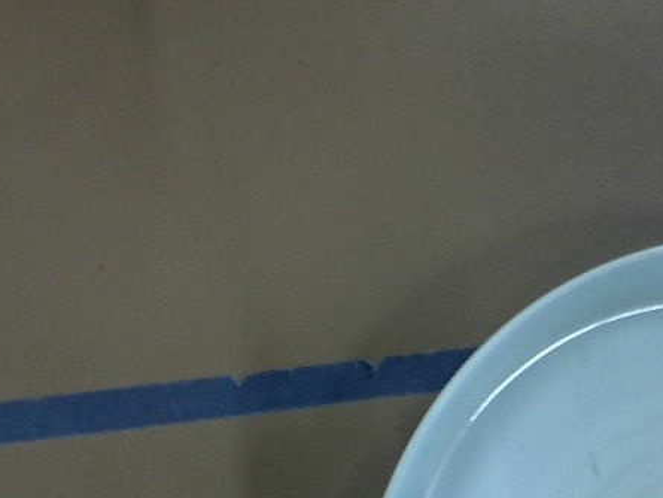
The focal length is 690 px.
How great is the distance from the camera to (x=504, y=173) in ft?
0.589

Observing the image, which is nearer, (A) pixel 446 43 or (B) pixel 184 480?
(B) pixel 184 480

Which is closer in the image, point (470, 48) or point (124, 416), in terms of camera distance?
point (124, 416)

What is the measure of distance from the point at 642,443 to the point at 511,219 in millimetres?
64

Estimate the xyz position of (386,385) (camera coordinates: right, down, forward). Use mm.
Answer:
(14, 33, 169)

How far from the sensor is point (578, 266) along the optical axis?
0.582 ft

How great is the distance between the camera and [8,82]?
172 millimetres

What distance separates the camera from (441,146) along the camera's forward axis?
179 mm

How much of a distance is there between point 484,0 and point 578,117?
3.9 cm

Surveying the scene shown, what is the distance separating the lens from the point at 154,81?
0.575 ft

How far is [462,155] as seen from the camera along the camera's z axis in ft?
0.588

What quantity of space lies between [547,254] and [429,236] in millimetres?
31

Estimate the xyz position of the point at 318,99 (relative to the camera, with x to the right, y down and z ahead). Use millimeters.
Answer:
(-3, -38, 178)

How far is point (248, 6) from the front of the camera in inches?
7.09

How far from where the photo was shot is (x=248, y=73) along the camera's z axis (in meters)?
0.178

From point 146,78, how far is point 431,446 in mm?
114

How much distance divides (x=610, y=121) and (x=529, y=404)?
7.8 centimetres

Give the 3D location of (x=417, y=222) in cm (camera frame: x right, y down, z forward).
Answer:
(2.2, -0.7, 17.6)

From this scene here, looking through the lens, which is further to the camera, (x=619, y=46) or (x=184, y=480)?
(x=619, y=46)

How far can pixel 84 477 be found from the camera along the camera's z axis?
16.0 centimetres

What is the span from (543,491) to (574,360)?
3.2cm
